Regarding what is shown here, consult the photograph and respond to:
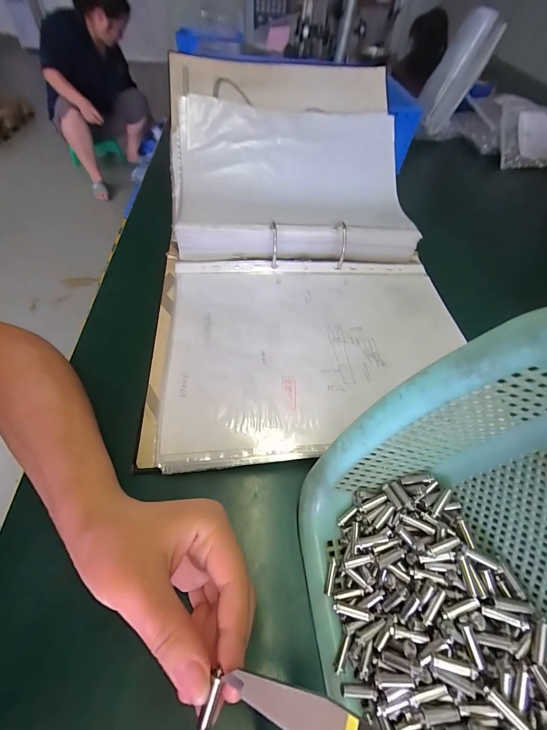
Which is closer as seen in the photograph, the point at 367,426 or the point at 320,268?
the point at 367,426

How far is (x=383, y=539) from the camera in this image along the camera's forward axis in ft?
0.674

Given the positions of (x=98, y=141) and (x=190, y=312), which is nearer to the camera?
(x=190, y=312)

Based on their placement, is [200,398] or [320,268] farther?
[320,268]

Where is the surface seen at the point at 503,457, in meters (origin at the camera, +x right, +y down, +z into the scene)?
(0.134, 0.054, 0.186)

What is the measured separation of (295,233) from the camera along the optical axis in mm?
382

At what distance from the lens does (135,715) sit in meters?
0.257

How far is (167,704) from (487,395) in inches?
13.65

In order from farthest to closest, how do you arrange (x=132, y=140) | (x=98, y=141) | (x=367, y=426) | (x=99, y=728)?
(x=132, y=140) → (x=98, y=141) → (x=99, y=728) → (x=367, y=426)

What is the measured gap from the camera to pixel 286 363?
303mm

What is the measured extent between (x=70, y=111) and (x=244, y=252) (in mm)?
1304

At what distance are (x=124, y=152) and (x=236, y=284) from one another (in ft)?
5.191

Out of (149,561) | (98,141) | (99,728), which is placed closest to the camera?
(149,561)

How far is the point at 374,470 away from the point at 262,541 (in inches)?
3.84

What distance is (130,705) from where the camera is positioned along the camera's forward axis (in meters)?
0.261

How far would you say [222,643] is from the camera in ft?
0.478

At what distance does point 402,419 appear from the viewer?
174 millimetres

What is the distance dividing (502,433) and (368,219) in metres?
0.308

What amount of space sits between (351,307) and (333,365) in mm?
89

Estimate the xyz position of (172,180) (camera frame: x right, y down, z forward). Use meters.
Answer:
(-0.131, -0.240, 0.413)

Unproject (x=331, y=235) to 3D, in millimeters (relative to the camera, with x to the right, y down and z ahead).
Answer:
(71, -158, 387)

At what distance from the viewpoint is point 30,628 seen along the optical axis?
27.3cm

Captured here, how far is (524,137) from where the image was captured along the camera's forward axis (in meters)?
0.644
